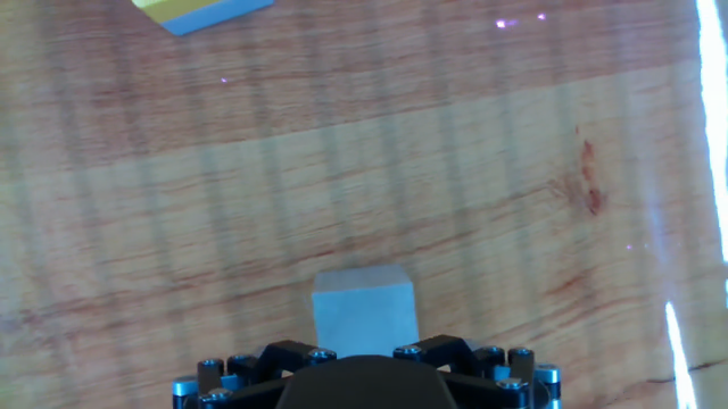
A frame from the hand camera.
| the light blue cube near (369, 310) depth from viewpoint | 0.277 meters |
